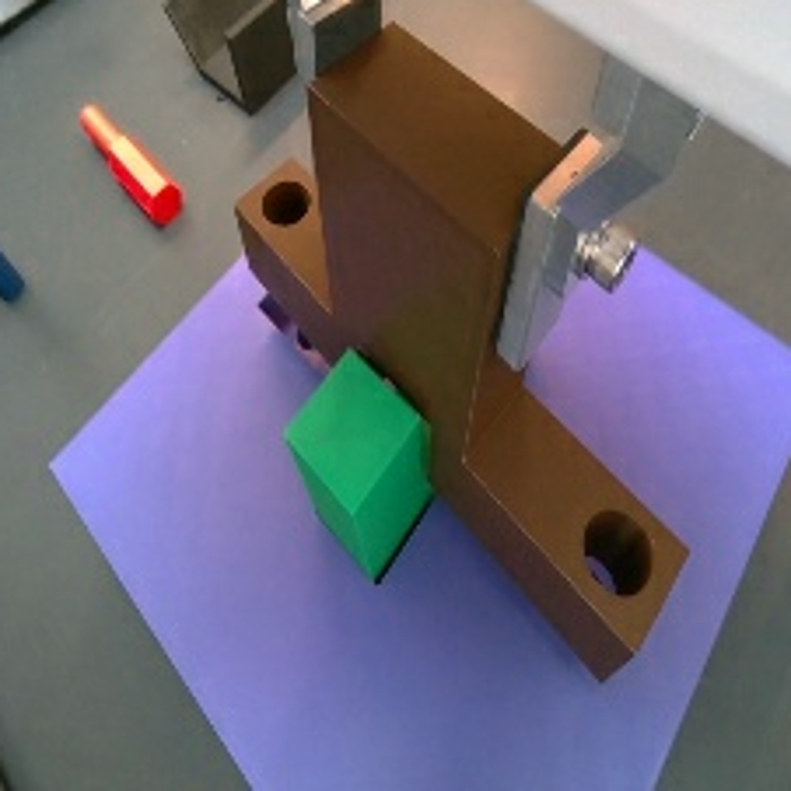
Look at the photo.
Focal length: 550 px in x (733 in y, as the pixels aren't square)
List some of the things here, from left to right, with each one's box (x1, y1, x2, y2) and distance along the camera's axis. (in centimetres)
1. red marker: [80, 105, 182, 228]; 33.9 cm
2. green block: [287, 350, 430, 578]; 16.4 cm

